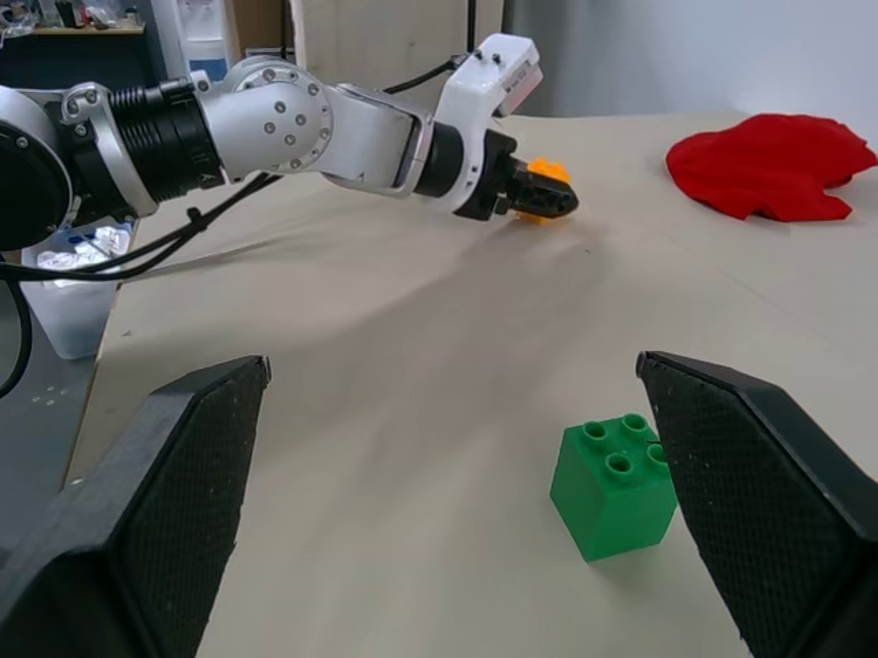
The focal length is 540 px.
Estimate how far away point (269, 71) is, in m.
0.269
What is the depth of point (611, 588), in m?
0.185
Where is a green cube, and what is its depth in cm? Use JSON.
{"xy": [618, 487], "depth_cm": 17.4}
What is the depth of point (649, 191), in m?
0.512
